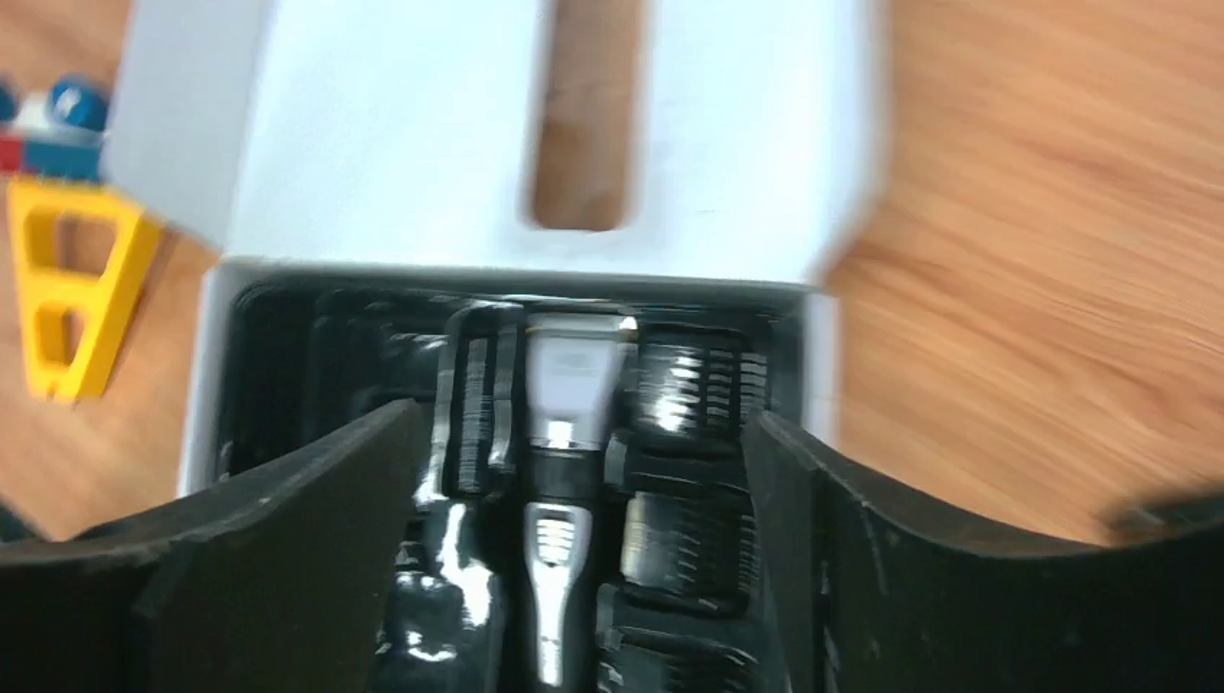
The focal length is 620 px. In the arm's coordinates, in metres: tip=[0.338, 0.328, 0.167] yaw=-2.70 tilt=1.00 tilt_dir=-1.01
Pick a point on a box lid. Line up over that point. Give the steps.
Box lid: at (325, 133)
Where the gripper would land: (639, 416)
Offset right in the image ~ -0.139 m
Offset up in the image ~ 0.127 m
Image right, in the arm's axes = (cos(yaw), sin(yaw)) = (cos(-2.70), sin(-2.70)) = (-0.904, -0.427)
Image up, in the arm's axes = (-sin(yaw), cos(yaw)) = (0.427, -0.904)
Move = offset right * image right + offset up * image up = -0.139 * (-0.904, -0.427) + 0.127 * (0.427, -0.904) = (0.180, -0.055) m
Target = tip + move = (0.338, 0.328) + (0.180, -0.055) = (0.518, 0.273) m
Distance to move = sqrt(0.180**2 + (-0.055)**2) = 0.188 m
Already lined up (within 0.02 m)? 0.188 >= 0.02, so no
